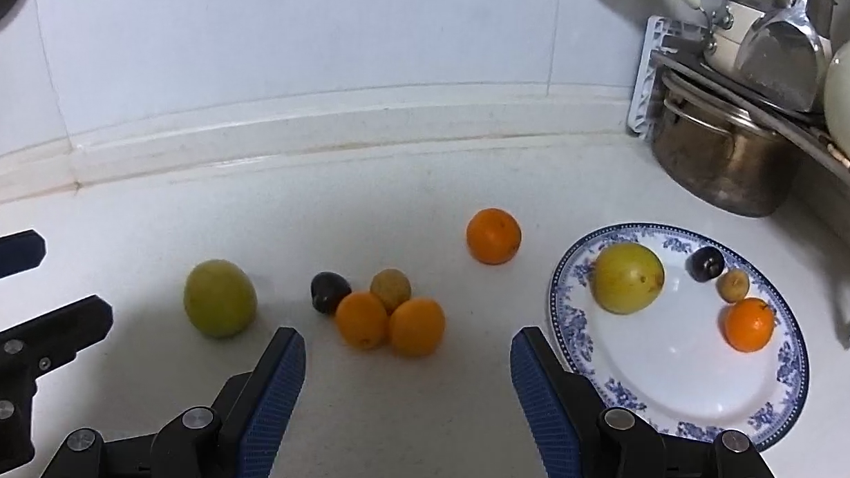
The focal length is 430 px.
If you trim the photo inward from its right edge, which gets cut off first, the orange seen at (491, 229) or the yellow-green fruit seen at (219, 295)?
(A) the orange (B) the yellow-green fruit
A

To make space for a caption beside the orange seen at (491, 229), away from the yellow-green fruit seen at (219, 295), should the image be padded on the left or right edge?
(A) right (B) left
A

